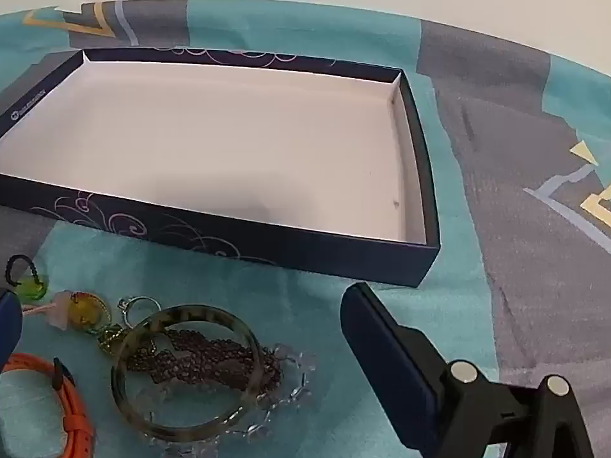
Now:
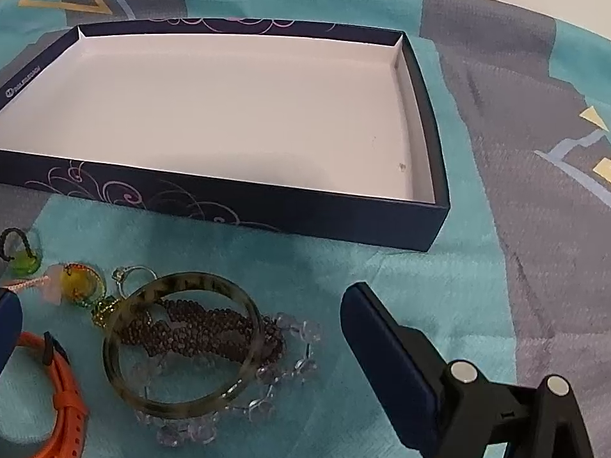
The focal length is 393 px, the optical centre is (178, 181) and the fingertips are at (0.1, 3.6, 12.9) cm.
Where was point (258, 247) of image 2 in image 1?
[257, 280]
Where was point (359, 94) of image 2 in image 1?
[356, 130]
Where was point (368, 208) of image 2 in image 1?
[362, 248]
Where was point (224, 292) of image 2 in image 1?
[225, 324]
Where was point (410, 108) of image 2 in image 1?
[405, 145]
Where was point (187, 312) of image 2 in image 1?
[190, 342]
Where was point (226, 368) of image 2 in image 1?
[227, 395]
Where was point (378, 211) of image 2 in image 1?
[371, 250]
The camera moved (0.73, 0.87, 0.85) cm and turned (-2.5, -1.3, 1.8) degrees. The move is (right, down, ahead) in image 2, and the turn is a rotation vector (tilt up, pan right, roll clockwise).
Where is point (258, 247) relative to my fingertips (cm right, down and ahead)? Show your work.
Match in image 1: (257, 280)
Lens distortion: too large to triangulate
Estimated depth ~ 18.1 cm
Right of the camera = (x - centre x) * depth / focal length = (258 - 178) * 18.1 / 393 = 3.7 cm
Down from the camera = (y - centre y) * depth / focal length = (247 - 181) * 18.1 / 393 = 3.0 cm
From the fingertips = (right, down, depth) - fingertips = (3.7, 3.0, 18.1) - (0.1, 3.6, 12.9) = (3.6, -0.6, 5.2) cm
If I closed now, would that point be between the fingertips? no
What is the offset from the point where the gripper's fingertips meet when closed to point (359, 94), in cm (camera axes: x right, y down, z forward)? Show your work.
Match in image 1: (356, 130)
Lens distortion: too large to triangulate
Estimated depth ~ 25.4 cm
Right of the camera ~ 12.9 cm
Down from the camera ~ -6.2 cm
From the fingertips = (right, down, depth) - fingertips = (12.9, -6.2, 25.4) - (0.1, 3.6, 12.9) = (12.8, -9.8, 12.5) cm
If I closed now, would that point be between the fingertips? no
